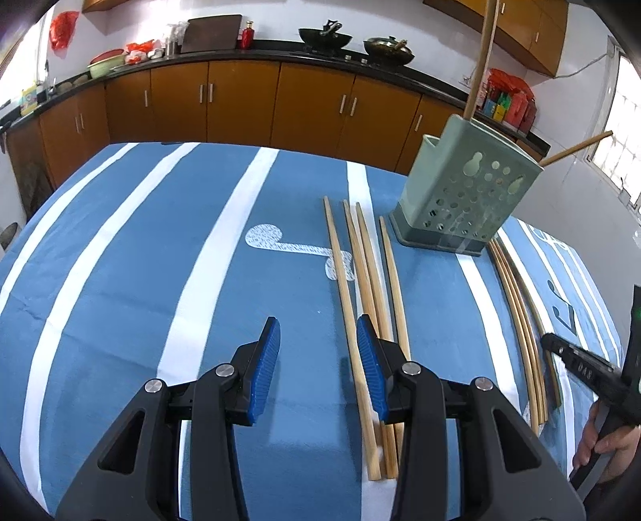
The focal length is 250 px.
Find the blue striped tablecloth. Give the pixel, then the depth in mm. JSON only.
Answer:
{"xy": [140, 261], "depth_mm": 171}

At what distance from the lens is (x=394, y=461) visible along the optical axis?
109 mm

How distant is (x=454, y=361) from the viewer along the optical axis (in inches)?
6.57

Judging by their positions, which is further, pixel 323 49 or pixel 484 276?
pixel 323 49

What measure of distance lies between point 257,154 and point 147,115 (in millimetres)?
1347

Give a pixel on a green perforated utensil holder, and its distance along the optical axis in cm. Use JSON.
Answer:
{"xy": [464, 196], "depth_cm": 20.4}

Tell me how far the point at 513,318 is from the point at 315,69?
1279 mm

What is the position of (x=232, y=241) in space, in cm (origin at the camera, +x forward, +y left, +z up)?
(20.8, 7.7, 1.7)

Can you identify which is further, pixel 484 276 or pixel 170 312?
pixel 484 276

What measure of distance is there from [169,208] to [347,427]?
0.828 ft

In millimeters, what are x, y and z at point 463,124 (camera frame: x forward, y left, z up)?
(148, -112, 106)

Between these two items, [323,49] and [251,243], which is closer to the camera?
[251,243]

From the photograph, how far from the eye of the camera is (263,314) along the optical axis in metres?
0.168

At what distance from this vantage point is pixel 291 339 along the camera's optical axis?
0.524ft

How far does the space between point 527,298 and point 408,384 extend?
0.299 m

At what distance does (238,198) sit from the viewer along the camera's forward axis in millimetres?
251

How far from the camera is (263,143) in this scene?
126.2 cm

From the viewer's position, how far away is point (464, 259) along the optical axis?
0.259m

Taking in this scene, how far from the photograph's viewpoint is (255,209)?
24.2 cm
